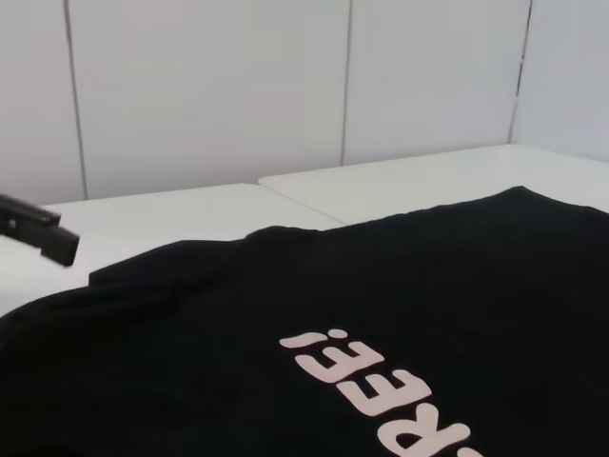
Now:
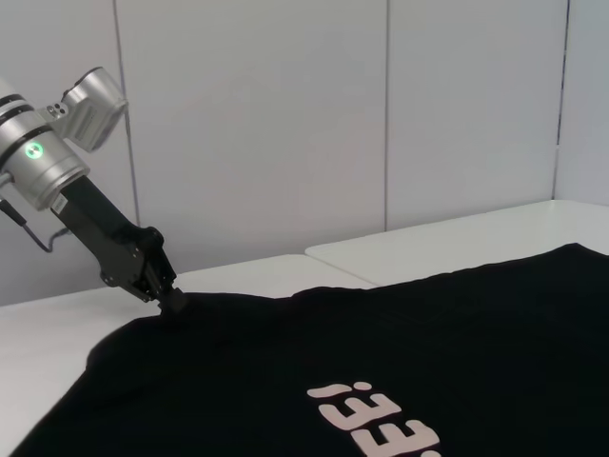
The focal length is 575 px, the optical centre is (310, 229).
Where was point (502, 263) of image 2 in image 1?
[455, 202]
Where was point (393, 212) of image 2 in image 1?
[351, 147]
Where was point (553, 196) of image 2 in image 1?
[509, 141]
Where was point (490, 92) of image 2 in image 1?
[457, 28]
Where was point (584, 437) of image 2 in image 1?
[523, 370]
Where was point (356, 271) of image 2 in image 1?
[310, 204]
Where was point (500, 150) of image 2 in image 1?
[461, 90]
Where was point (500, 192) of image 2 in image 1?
[458, 134]
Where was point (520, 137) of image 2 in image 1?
[482, 78]
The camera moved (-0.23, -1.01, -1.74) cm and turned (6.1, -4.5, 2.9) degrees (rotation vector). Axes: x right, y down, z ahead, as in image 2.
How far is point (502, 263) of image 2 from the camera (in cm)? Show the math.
Match in image 1: (455, 202)
Lens distortion: small
With the camera's turn undone = (455, 202) rotated by (-6.1, 4.5, -2.9) degrees = (504, 255)
Disparity in y = 255 − 263 = -8 px, too small to triangulate
Depth ≈ 75.4 cm
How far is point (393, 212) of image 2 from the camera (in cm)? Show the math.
Match in image 1: (351, 147)
Lens distortion: small
With the camera's turn undone = (351, 147) rotated by (-6.1, 4.5, -2.9) degrees = (393, 205)
Disparity in y = 205 − 212 = -7 px, too small to triangulate
Depth ≈ 97.1 cm
